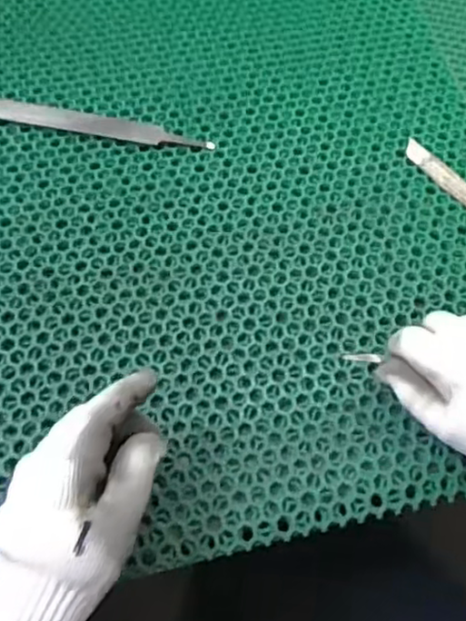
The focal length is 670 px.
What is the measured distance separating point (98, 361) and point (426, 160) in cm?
30.0

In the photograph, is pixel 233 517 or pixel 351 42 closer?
pixel 233 517

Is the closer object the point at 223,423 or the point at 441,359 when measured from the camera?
the point at 441,359

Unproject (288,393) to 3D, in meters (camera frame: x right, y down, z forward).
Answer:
(0.038, 0.055, 0.452)

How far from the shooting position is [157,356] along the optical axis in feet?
1.54

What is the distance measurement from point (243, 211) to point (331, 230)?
69 mm

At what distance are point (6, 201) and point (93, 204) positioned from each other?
68 millimetres

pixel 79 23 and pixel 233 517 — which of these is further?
pixel 79 23

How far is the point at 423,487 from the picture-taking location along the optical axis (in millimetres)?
423

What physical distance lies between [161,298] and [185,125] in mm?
164

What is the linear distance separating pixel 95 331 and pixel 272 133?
8.64 inches

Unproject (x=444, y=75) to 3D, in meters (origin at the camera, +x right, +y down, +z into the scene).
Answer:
(0.189, -0.210, 0.572)

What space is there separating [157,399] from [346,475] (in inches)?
5.25

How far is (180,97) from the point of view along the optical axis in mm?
576

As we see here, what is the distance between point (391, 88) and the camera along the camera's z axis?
0.57 metres

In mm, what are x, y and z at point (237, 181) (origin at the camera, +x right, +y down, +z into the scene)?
(4, -104, 530)

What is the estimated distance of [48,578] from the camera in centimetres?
35.5

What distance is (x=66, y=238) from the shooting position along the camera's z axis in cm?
51.4

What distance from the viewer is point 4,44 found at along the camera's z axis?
608 mm

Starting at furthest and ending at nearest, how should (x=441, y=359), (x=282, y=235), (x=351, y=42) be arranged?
(x=351, y=42), (x=282, y=235), (x=441, y=359)

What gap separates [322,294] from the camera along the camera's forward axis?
0.48 meters

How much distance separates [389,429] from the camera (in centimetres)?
43.7

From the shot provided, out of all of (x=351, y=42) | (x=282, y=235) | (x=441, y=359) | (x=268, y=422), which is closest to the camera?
(x=441, y=359)
